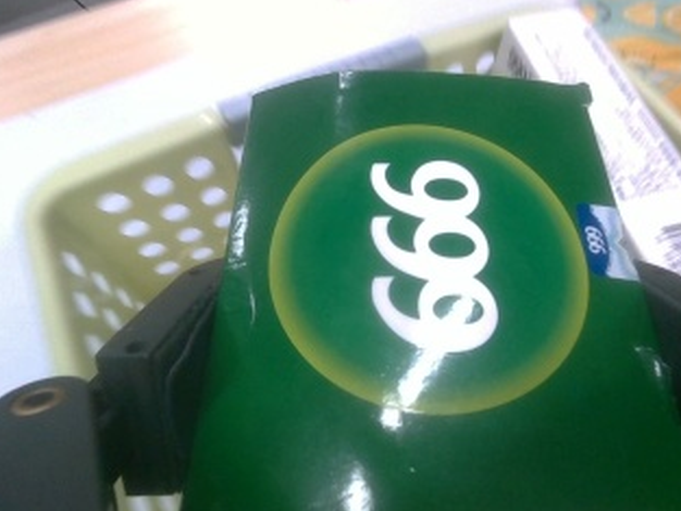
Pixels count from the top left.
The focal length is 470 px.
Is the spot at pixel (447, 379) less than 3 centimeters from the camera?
No
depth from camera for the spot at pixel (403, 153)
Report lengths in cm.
7.9 centimeters
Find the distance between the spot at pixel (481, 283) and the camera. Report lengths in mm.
69 millimeters
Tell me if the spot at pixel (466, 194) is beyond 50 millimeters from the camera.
Yes
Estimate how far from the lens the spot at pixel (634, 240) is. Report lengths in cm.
12.3 centimeters
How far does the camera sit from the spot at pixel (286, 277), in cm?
7.1 centimeters
